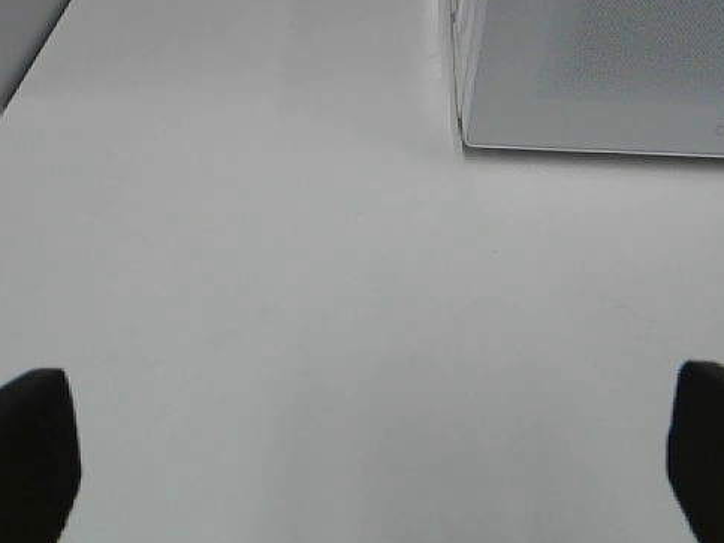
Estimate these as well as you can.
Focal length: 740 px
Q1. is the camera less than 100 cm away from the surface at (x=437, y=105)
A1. Yep.

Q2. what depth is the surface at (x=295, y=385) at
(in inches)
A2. Roughly 15.9 in.

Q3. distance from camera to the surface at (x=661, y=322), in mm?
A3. Roughly 424 mm.

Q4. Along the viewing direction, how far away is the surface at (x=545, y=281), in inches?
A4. Roughly 17.5 in.

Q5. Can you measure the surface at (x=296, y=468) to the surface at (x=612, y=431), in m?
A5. Roughly 0.162 m.

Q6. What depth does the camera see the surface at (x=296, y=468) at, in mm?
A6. Roughly 373 mm.

